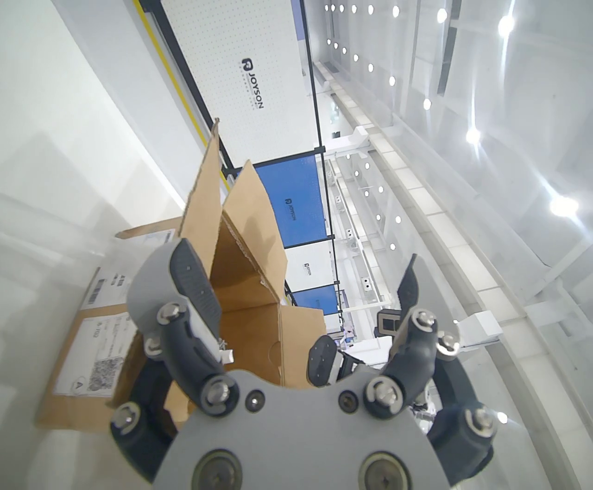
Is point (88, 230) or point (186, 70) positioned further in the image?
point (186, 70)

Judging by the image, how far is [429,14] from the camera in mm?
4457

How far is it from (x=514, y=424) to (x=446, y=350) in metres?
6.68

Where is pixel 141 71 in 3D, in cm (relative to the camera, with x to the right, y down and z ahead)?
(-106.0, -113.9, 135.8)

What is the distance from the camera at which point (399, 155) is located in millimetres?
6822

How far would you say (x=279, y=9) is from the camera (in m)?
1.56

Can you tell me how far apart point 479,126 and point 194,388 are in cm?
619.5

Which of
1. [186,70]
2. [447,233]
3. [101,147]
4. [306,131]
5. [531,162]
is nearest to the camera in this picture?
[101,147]

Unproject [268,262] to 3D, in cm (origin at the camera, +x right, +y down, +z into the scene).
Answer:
(-6.8, 3.6, 44.9)

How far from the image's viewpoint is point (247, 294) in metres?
0.47

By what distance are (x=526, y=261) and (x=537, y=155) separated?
1.94m

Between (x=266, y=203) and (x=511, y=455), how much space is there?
23.302ft

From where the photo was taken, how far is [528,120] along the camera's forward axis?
133.52 inches

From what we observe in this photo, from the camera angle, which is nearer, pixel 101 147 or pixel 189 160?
pixel 101 147

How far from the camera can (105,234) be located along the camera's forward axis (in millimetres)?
287

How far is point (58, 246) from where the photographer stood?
0.743ft

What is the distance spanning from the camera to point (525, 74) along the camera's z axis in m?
3.20

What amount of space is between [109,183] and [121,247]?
0.336ft

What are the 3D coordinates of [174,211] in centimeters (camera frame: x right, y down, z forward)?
(-26.1, -6.8, 44.5)

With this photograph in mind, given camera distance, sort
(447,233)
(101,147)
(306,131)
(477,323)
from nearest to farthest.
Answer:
(101,147), (306,131), (477,323), (447,233)

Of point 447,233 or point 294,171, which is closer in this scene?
point 294,171

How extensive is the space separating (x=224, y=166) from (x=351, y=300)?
560.3 cm

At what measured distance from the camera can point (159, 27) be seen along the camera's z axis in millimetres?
1546
